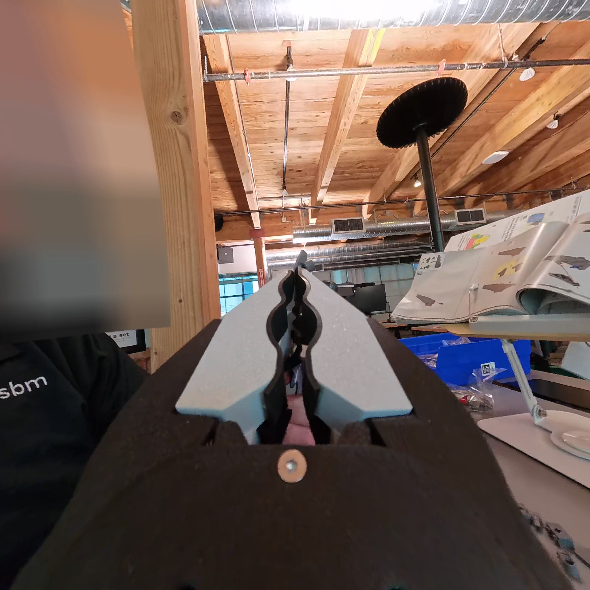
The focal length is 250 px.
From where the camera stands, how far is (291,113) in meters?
3.05

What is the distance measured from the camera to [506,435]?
14.50 inches

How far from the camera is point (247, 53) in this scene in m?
2.31

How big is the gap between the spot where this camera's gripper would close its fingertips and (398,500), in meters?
0.12

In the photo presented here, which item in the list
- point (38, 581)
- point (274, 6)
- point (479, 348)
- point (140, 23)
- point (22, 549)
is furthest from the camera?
point (274, 6)

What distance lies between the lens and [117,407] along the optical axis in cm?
33.6

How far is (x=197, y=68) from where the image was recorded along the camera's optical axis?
916 mm

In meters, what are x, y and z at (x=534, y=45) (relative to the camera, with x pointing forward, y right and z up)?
(2.482, 2.399, 2.501)

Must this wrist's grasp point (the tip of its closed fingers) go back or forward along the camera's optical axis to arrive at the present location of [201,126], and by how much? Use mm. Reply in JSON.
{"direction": "forward", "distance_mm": 721}

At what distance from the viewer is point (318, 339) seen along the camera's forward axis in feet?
0.28

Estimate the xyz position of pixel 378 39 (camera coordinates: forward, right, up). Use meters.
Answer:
(1.955, 0.661, 2.018)

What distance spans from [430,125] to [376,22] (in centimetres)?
80.7

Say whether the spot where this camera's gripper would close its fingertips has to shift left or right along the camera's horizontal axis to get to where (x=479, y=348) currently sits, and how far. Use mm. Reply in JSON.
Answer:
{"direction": "right", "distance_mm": 454}

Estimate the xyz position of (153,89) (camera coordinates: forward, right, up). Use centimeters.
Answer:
(79.8, -45.6, 66.2)

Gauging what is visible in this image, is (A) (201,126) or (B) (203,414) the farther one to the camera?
(A) (201,126)

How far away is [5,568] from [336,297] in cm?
34.3

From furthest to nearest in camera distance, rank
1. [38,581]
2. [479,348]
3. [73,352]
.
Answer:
[479,348] > [73,352] > [38,581]

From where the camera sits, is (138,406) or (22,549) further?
(22,549)

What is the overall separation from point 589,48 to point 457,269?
4.10 m

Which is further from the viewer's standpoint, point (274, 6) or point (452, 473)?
point (274, 6)

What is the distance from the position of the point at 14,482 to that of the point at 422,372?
349 mm

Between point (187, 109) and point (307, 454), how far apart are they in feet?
3.40

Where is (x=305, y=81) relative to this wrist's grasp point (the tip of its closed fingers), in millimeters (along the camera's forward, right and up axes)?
(2503, 116, 2271)

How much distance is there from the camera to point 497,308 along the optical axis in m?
0.36

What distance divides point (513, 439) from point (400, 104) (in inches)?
52.88

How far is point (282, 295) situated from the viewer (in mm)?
108

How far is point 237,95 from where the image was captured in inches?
106.92
